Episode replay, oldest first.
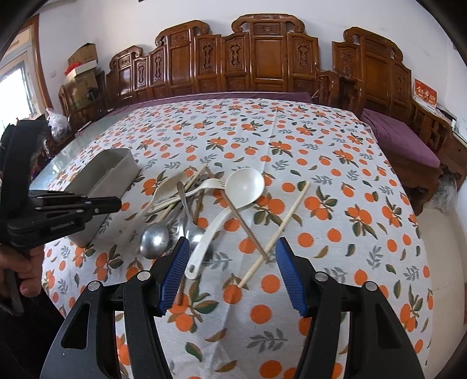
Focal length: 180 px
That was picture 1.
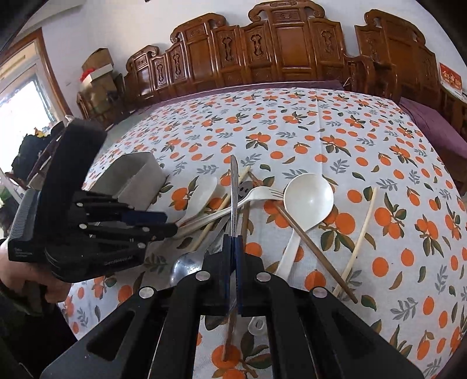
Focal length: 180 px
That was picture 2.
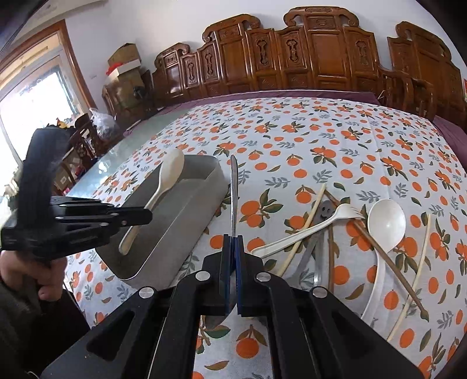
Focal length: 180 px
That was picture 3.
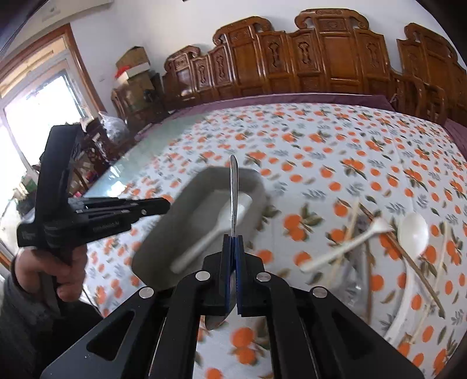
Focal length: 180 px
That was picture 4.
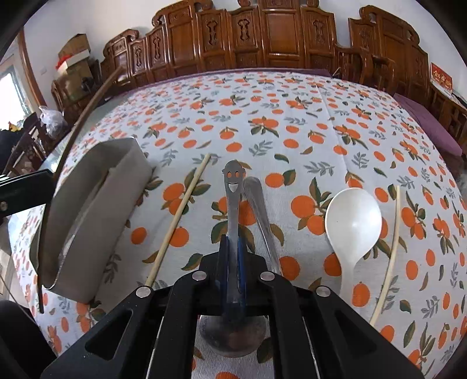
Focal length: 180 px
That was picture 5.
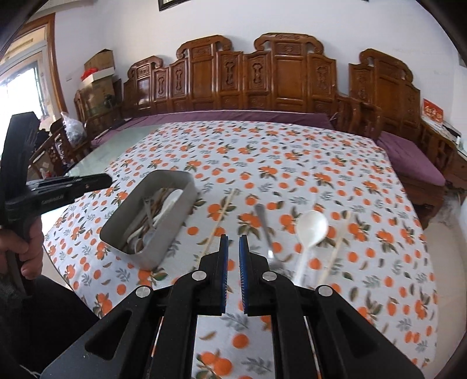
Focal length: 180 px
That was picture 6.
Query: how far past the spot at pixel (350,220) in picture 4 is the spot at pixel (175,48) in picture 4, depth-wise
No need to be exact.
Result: 110 cm
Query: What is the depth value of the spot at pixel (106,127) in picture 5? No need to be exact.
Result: 41 cm
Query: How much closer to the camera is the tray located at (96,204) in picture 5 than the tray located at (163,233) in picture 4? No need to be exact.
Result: 12 cm
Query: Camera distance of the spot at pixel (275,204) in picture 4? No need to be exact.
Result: 27 cm
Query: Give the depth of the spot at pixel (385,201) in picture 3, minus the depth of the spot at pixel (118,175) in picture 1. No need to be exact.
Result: -12 cm
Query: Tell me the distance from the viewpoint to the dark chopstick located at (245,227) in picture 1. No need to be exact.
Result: 23 cm
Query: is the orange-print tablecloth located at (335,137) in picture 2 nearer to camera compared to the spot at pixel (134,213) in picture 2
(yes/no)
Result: No
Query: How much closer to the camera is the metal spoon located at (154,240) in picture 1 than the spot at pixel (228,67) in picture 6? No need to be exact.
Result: 95 cm
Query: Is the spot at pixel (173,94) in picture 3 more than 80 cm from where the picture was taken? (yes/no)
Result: Yes
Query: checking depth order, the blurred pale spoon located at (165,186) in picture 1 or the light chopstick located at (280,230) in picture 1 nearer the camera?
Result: The light chopstick
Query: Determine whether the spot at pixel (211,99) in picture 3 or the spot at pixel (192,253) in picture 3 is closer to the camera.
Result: The spot at pixel (192,253) in picture 3
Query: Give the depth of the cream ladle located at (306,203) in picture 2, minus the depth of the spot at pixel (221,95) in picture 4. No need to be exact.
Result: -121 cm
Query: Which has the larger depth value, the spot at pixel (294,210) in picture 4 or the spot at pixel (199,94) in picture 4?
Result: The spot at pixel (199,94) in picture 4
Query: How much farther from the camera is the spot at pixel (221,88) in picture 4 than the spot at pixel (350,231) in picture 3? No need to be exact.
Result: 117 cm
